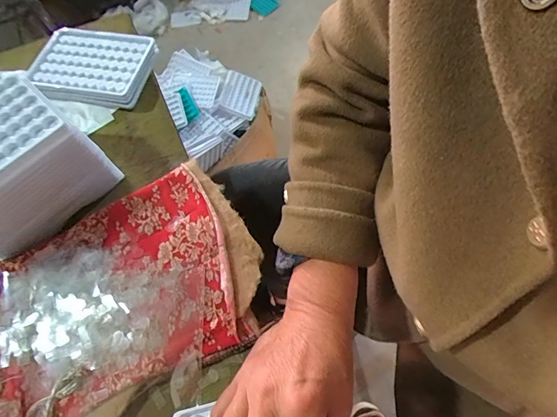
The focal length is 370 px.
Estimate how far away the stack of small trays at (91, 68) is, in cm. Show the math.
Endpoints: (35, 59), (149, 75)
True size ≈ 13.4 cm
Size in the image = √((149 - 35)² + (75 - 59)²) = 115 px
Depth = focal length × true size / size in the image = 370 × 13.4 / 115 = 43.1 cm
